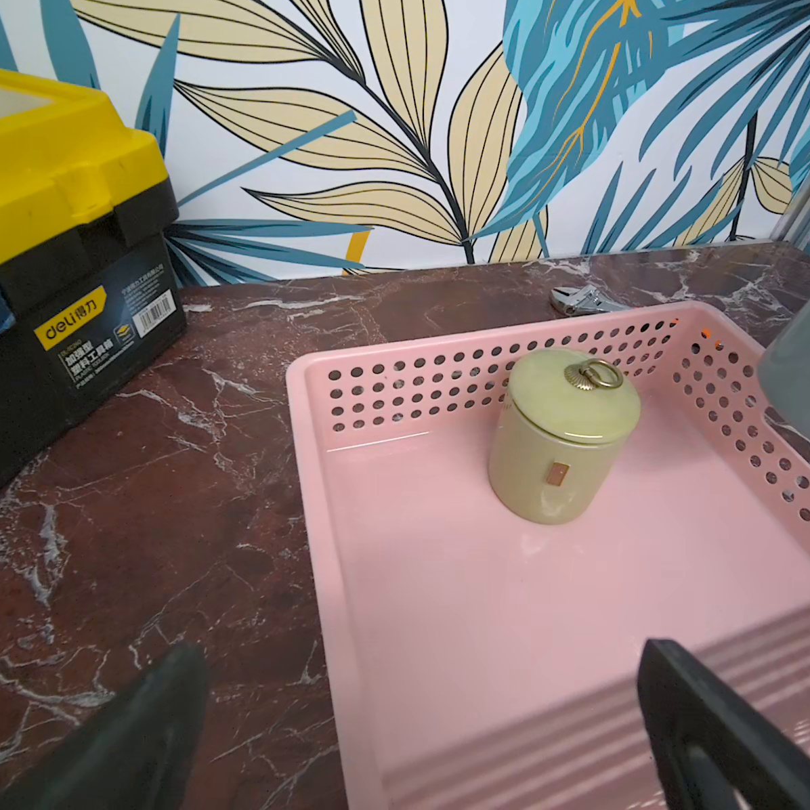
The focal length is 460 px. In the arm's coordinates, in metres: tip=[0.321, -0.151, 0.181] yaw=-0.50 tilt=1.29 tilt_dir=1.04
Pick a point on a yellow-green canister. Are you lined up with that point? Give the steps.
Yellow-green canister: at (556, 449)
Spot straight below the gripper: (380, 805)
Error right in the picture ≈ 0.088 m
Error up in the picture ≈ 0.141 m
Picture right, in the arm's axes = (cos(yaw), sin(yaw)) = (cos(-0.50), sin(-0.50)) = (0.878, -0.479)
Picture up, in the arm's axes = (-sin(yaw), cos(yaw)) = (0.479, 0.878)
Move = error right · picture right + error up · picture up = 0.088 · (0.878, -0.479) + 0.141 · (0.479, 0.878) = (0.145, 0.082) m
New position = tip + move = (0.321, -0.151) + (0.145, 0.082) = (0.466, -0.069) m
Length of the move = √(0.145² + 0.082²) = 0.167 m
Lined up (within 0.02 m)? 0.167 ≥ 0.02, so no
